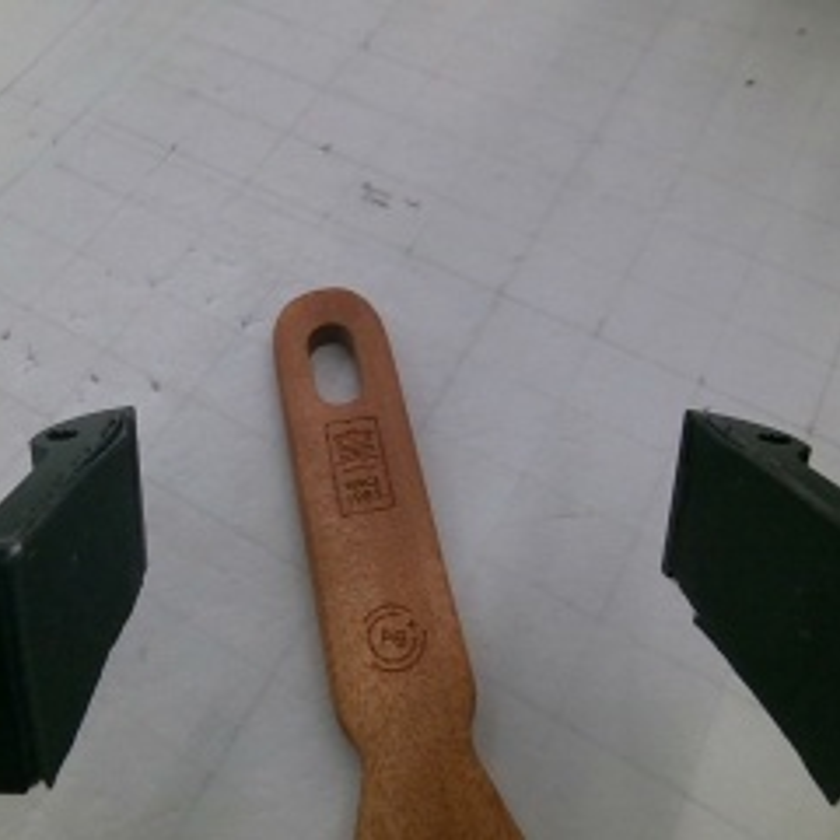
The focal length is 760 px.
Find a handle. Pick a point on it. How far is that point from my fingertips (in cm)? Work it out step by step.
Where the fingertips would meet: pixel (397, 470), depth ≈ 11.4 cm
Handle: pixel (386, 607), depth ≈ 14.0 cm
Forward = object depth - fingertip depth = 14.0 - 11.4 = 2.6 cm
Right of the fingertips ≈ 0.0 cm
Down from the fingertips ≈ 2.7 cm
Total distance = sqrt(forward^2 + right^2 + down^2) = sqrt(2.6^2 + 0.0^2 + 2.7^2) = 3.7 cm
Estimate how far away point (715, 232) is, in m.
0.185
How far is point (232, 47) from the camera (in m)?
0.220
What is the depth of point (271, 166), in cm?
19.9
